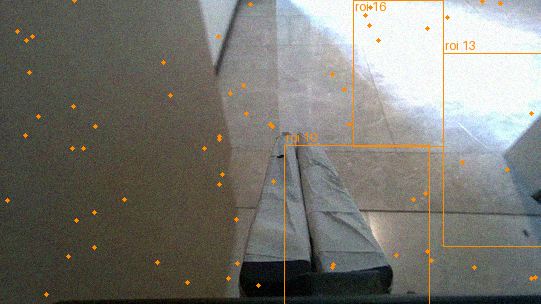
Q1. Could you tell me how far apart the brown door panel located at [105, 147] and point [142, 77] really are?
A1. Approximately 10.2 centimetres.

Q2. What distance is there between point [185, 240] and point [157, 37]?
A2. 29.6 centimetres or so.

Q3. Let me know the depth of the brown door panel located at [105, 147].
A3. Looks like 24.2 centimetres.

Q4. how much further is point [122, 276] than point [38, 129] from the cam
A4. Looks like 8.9 centimetres.

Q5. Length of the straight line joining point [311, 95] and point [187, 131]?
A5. They're about 91.8 centimetres apart.

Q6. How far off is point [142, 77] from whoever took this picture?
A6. I'd say 30.6 centimetres.

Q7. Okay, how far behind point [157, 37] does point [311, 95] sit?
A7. I'd say 92.8 centimetres.

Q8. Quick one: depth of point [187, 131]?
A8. 44.4 centimetres from the camera.

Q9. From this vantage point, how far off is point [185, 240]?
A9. Estimated at 43.7 centimetres.

